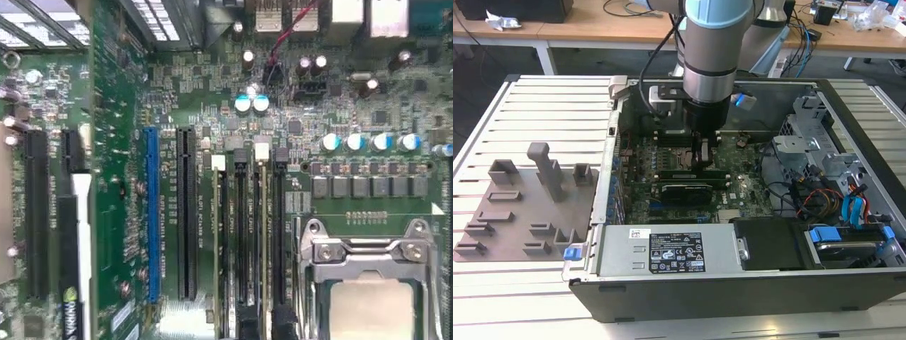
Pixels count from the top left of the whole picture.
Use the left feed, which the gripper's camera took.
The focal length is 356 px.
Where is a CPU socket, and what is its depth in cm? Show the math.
Position in the image: (374, 296)
Edge pixels: (296, 294), (438, 296)
Span in the image = √((438 - 296)² + (296 - 294)²) = 142 px
Actual span ≈ 7.5 cm
Distance = focal length · actual span / span in the image = 356 · 7.5 / 142 = 18.8 cm
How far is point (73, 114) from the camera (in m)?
0.192
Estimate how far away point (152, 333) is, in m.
0.192
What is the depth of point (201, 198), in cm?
19.0
